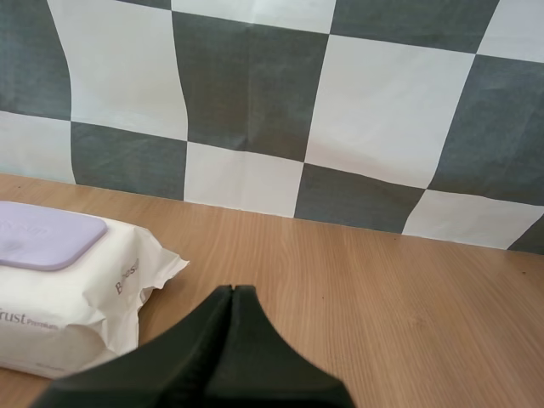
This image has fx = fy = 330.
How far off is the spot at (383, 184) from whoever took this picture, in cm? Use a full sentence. From where the picture was taken, the spot at (383, 184) is about 42.2 centimeters away.
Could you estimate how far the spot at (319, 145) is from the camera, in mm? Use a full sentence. The camera sees the spot at (319, 145) at a depth of 400 millimeters.
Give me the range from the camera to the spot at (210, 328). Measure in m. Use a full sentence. The spot at (210, 328) lies at roughly 0.080 meters from the camera.
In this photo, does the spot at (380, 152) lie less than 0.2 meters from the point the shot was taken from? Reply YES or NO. NO
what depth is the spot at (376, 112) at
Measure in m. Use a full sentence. The depth of the spot at (376, 112) is 0.368 meters.
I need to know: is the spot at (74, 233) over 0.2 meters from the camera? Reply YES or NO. YES
